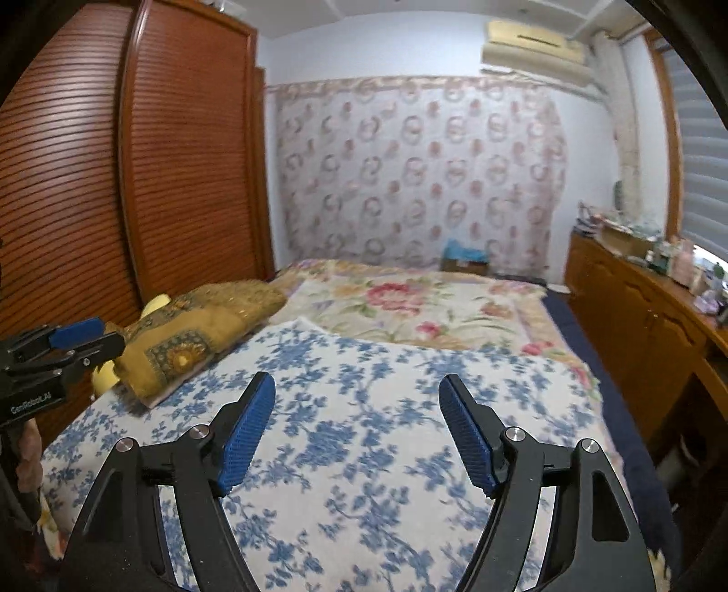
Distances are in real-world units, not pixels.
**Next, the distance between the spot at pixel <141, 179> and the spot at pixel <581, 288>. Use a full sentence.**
Between the spot at pixel <141, 179> and the spot at pixel <581, 288>, the distance is 8.1ft.

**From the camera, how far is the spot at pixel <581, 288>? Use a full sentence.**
The camera is separated from the spot at pixel <581, 288> by 5.0ft.

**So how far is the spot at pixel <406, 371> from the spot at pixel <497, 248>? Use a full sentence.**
From the spot at pixel <406, 371> to the spot at pixel <497, 248> it is 6.1ft.

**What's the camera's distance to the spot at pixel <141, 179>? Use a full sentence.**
From where the picture was taken, the spot at pixel <141, 179> is about 2.1ft away.

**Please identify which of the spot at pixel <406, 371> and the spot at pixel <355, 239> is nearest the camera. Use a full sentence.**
Comparing how far the spot at pixel <406, 371> and the spot at pixel <355, 239> are from the camera, the nearer is the spot at pixel <406, 371>.

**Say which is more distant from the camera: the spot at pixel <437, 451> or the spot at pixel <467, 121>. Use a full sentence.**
Between the spot at pixel <437, 451> and the spot at pixel <467, 121>, the more distant from the lens is the spot at pixel <467, 121>.

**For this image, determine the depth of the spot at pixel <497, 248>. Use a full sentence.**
From the viewpoint of this photo, the spot at pixel <497, 248> is 6.2ft away.

